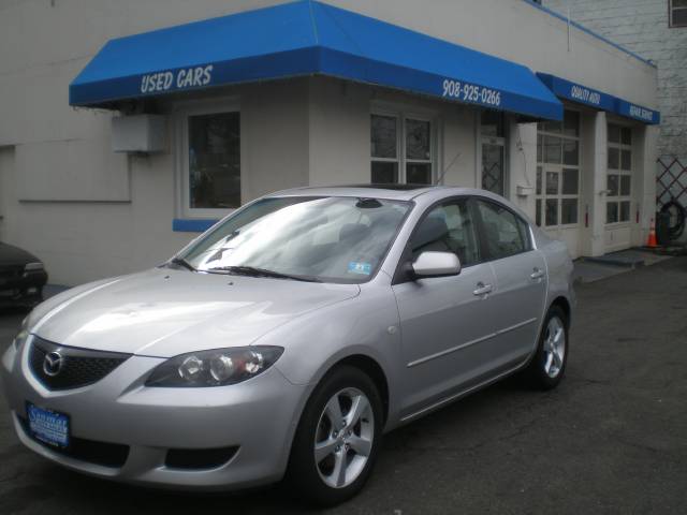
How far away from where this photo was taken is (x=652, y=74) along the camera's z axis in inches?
795

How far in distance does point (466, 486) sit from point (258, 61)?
5420 millimetres

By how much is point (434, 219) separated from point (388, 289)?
841 mm

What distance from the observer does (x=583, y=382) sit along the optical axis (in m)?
6.43

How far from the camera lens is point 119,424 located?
3338 millimetres

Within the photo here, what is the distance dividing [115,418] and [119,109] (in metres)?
7.80

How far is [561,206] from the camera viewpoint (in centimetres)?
1597

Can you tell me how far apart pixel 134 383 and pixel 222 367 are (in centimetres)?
39

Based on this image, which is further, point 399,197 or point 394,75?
point 394,75

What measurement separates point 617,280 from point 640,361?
267 inches

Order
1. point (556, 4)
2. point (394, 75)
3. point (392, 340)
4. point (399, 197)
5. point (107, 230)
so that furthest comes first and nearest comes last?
point (556, 4), point (107, 230), point (394, 75), point (399, 197), point (392, 340)

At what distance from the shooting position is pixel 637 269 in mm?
15469

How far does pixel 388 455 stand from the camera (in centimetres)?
459

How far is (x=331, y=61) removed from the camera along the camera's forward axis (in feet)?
25.7

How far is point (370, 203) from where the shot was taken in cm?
489

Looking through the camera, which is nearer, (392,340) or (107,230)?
(392,340)

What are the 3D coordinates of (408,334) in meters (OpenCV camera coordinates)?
(0.37, 0.43, 4.25)

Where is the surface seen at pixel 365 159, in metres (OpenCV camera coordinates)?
(0.28, -1.27, 9.78)

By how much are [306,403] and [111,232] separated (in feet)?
26.9

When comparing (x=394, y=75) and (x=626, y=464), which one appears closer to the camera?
(x=626, y=464)

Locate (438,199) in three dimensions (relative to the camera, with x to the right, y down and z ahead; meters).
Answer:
(0.63, -0.39, 5.00)

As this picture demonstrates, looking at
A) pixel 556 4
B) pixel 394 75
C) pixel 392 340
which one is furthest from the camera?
pixel 556 4

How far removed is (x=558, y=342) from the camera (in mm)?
6227
